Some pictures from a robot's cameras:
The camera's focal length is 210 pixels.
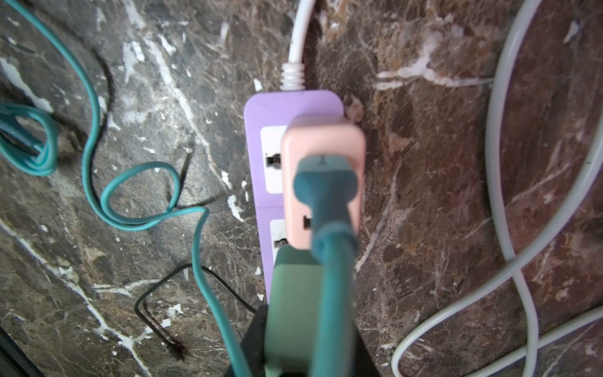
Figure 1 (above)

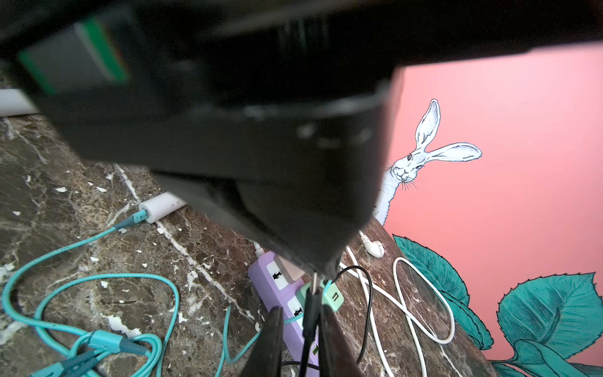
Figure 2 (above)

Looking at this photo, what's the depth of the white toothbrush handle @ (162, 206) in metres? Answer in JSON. {"estimate_m": 0.253}
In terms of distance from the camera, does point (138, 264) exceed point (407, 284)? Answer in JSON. {"estimate": false}
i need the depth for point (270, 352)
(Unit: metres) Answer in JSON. {"estimate_m": 0.068}
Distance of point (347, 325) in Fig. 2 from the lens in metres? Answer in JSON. {"estimate_m": 0.330}
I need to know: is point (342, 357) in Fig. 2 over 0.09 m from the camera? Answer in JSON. {"estimate": false}
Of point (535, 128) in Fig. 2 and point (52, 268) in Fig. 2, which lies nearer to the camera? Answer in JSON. {"estimate": "point (52, 268) in Fig. 2"}
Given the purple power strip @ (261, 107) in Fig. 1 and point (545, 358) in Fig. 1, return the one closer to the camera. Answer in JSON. {"estimate": "purple power strip @ (261, 107) in Fig. 1"}
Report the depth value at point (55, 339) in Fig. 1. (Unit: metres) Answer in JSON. {"estimate_m": 0.210}
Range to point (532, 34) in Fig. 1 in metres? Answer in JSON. {"estimate_m": 0.115}
